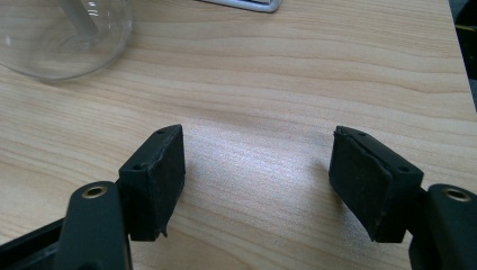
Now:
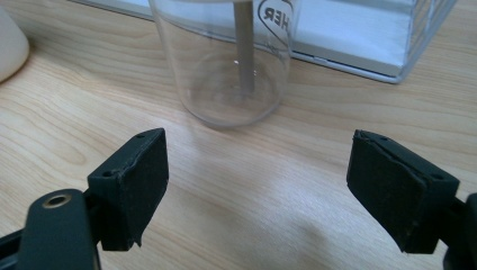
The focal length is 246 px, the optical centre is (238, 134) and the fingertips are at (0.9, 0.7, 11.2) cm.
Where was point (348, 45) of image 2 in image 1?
out of view
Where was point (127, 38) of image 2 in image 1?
out of view
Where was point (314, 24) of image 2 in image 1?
out of view
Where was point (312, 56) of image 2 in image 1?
out of view
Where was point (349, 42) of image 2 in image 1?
out of view
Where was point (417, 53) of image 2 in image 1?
out of view
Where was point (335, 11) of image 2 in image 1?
out of view
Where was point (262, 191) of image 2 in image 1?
[97, 149]
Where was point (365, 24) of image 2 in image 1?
out of view
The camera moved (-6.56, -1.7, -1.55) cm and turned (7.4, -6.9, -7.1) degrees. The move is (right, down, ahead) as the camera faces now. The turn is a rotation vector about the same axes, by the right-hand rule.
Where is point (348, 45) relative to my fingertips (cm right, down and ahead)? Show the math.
Match in image 1: out of view, so can't triangulate
Estimated depth ≈ 18.2 cm
Right of the camera = (x − centre x) × depth / focal length = (348 − 238) × 18.2 / 246 = 8.1 cm
Down from the camera = (y − centre y) × depth / focal length = (45 − 134) × 18.2 / 246 = -6.6 cm
Offset = (right, down, depth) − fingertips = (8.1, -6.6, 18.2) − (0.9, 0.7, 11.2) = (7.2, -7.3, 7.0) cm
Would closing now pinch that exact spot? no
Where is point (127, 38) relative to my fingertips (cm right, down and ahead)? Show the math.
Match in image 1: out of view, so can't triangulate
Estimated depth ≈ 22.6 cm
Right of the camera = (x − centre x) × depth / focal length = (127 − 238) × 22.6 / 246 = -10.2 cm
Down from the camera = (y − centre y) × depth / focal length = (38 − 134) × 22.6 / 246 = -8.8 cm
Offset = (right, down, depth) − fingertips = (-10.2, -8.8, 22.6) − (0.9, 0.7, 11.2) = (-11.1, -9.5, 11.4) cm
Would closing now pinch that exact spot? no
